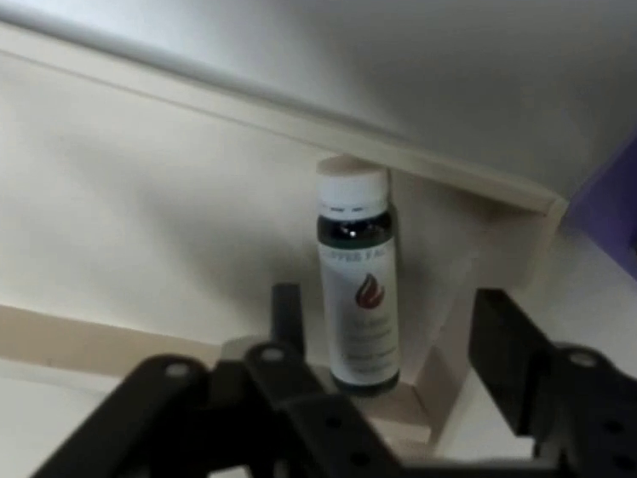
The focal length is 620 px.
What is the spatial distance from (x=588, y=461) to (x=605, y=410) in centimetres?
1.6

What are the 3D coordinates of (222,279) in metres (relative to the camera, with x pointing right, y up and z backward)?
(-0.032, -0.013, -0.206)

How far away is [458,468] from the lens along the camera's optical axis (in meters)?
0.097

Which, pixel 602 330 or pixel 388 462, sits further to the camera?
pixel 602 330

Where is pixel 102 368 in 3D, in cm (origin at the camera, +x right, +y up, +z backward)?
(-6.7, -4.0, -19.0)

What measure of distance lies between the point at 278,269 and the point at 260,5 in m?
0.083

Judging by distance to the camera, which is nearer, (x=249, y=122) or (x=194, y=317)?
(x=249, y=122)

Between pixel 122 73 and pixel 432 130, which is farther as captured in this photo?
pixel 432 130

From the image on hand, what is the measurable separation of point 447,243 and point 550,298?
0.051 m

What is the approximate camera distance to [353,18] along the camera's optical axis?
0.603 feet

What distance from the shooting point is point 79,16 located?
0.167m

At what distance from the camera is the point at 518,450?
0.268m

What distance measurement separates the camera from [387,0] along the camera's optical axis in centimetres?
18.4

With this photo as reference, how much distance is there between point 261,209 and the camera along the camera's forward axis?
0.654ft

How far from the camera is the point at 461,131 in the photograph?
20.5cm

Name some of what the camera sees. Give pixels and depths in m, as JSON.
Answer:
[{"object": "wooden tray", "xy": [240, 112], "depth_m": 0.161}]

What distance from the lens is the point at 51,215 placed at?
186mm

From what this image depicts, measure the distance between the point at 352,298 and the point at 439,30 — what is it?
85mm
